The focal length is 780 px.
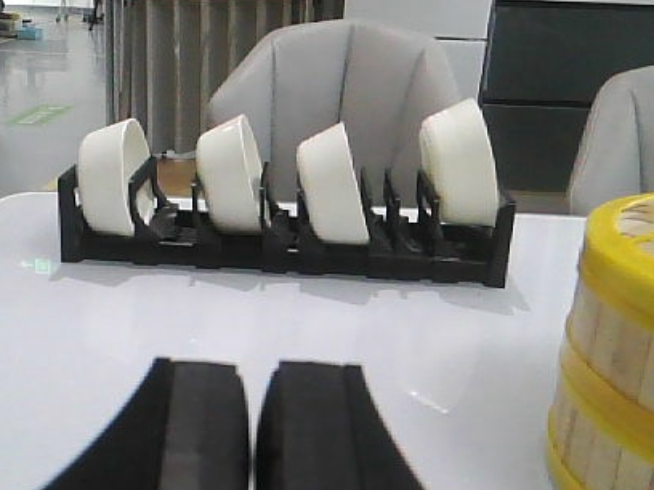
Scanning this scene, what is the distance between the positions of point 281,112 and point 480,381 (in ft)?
3.474

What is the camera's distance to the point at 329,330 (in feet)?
2.009

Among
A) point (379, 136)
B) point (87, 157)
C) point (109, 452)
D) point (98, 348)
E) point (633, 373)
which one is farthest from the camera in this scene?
point (379, 136)

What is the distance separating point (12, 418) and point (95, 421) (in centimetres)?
5.1

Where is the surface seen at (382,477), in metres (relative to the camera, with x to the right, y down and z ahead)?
(0.006, 0.026, 0.089)

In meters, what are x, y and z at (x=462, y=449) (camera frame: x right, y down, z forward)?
(0.079, 0.121, 0.476)

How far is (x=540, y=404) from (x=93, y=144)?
17.18 inches

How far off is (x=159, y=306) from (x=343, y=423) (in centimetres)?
55.3

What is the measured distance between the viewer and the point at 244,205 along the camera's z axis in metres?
0.710

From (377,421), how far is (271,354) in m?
0.475

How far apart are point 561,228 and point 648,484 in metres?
0.542

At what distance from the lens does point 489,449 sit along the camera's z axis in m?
0.479

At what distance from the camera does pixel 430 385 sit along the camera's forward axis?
546 mm

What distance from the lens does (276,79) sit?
4.992 ft

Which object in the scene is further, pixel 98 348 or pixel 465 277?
pixel 465 277

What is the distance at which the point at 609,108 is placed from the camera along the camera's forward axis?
1.069 m

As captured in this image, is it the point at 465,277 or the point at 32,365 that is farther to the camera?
the point at 465,277

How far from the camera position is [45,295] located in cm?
63.7

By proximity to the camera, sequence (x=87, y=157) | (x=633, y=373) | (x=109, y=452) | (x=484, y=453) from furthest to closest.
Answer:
(x=87, y=157), (x=484, y=453), (x=633, y=373), (x=109, y=452)

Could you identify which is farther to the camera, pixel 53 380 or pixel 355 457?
pixel 53 380

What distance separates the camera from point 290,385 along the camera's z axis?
10.5 centimetres

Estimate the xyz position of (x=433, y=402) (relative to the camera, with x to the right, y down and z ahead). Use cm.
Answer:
(6.9, 10.3, 52.4)

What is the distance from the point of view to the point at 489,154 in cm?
69.9
